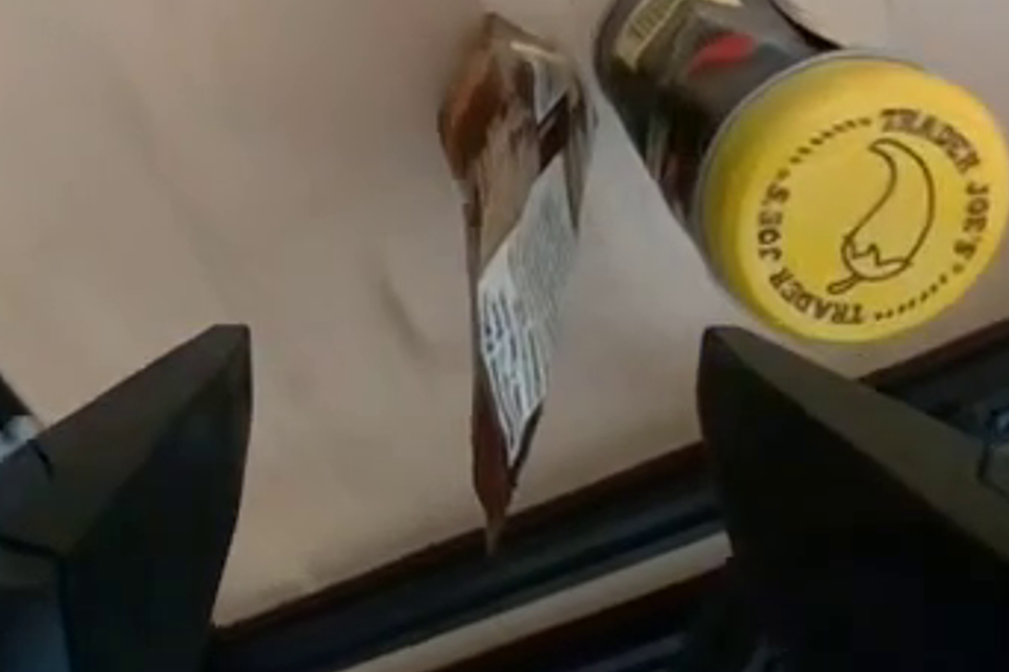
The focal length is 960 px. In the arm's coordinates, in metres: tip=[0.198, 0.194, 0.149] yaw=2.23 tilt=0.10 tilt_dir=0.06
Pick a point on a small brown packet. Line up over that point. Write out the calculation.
Small brown packet: pixel (514, 116)
Where the gripper would land: (466, 13)
Error right in the image ≈ 0.009 m
Error up in the image ≈ -0.006 m
Image right, in the arm's axes = (cos(yaw), sin(yaw)) = (cos(2.23), sin(2.23)) = (-0.612, 0.790)
Image up, in the arm's axes = (-sin(yaw), cos(yaw)) = (-0.790, -0.612)
Move = error right × image right + error up × image up = 0.009 × (-0.612, 0.790) + (-0.006) × (-0.790, -0.612) = (-0.001, 0.011) m
Goal = tip + move = (0.198, 0.194) + (-0.001, 0.011) = (0.197, 0.205) m
Length of the move = √((-0.001)² + 0.011²) = 0.011 m
Lined up already (within 0.02 m)? 0.011 < 0.02, so yes
